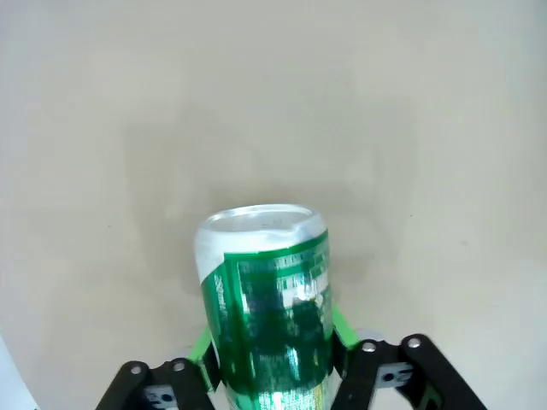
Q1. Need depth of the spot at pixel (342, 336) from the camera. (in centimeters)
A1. 12 cm

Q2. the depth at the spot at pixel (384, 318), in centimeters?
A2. 16 cm

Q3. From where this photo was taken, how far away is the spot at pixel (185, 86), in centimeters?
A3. 14 cm

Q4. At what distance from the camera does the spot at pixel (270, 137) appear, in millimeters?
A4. 141 mm

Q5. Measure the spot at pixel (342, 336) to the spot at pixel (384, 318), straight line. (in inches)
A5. 2 in

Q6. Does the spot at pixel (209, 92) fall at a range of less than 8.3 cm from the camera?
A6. no

